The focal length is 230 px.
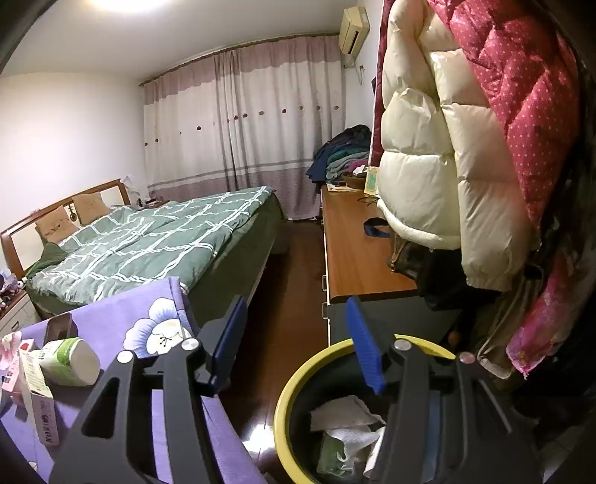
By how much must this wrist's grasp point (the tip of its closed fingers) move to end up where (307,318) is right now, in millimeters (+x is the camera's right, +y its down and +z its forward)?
(69, 421, 1220)

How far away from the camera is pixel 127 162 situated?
2.431 metres

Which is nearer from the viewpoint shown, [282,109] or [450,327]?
[450,327]

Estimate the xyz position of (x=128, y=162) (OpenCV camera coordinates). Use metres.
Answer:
(-2.362, -1.143, 2.440)

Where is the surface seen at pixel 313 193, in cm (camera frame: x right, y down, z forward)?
(21.5, -62.2, 277.3)

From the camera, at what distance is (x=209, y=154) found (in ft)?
8.976

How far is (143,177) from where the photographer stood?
2.790 metres

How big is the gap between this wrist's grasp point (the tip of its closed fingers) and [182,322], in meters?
0.204

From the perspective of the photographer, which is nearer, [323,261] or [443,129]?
[443,129]

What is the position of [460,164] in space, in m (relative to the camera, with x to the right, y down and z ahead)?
(0.170, -0.082, 0.182)

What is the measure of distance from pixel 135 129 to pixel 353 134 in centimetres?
305.7

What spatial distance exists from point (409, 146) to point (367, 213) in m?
0.919

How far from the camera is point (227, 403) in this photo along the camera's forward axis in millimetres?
799

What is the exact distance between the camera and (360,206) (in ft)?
4.222

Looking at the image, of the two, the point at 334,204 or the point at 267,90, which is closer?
the point at 334,204

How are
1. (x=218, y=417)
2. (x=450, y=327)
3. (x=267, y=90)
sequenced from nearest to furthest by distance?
(x=218, y=417) → (x=450, y=327) → (x=267, y=90)

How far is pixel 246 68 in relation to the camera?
225.5 centimetres

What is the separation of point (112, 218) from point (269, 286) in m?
1.824

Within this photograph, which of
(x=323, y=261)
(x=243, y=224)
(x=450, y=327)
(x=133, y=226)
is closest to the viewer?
(x=450, y=327)

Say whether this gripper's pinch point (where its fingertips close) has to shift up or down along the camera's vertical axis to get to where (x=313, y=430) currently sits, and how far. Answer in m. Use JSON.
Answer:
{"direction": "down", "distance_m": 0.199}

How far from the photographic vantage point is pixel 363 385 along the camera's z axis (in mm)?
282

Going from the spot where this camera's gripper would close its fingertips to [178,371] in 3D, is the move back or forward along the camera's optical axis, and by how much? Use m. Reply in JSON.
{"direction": "back", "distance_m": 0.069}

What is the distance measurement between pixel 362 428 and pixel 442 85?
1.445 ft

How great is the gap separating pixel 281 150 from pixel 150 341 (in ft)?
9.005

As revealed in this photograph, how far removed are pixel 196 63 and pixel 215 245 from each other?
298.1 cm

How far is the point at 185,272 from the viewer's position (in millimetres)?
736

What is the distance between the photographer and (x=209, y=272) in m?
0.834
